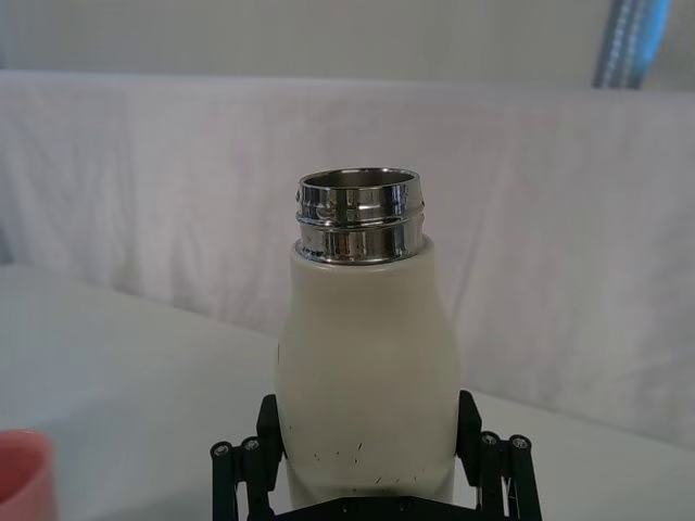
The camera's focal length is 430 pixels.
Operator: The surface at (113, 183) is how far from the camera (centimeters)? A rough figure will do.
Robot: about 67 cm
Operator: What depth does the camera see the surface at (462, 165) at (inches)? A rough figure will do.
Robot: about 18 in
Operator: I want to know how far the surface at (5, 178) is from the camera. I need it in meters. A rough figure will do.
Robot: about 0.76 m
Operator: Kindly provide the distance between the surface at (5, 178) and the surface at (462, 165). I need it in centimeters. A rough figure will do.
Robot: about 80 cm
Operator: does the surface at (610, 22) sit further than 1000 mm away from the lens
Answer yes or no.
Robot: no
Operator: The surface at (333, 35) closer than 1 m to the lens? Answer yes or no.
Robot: yes
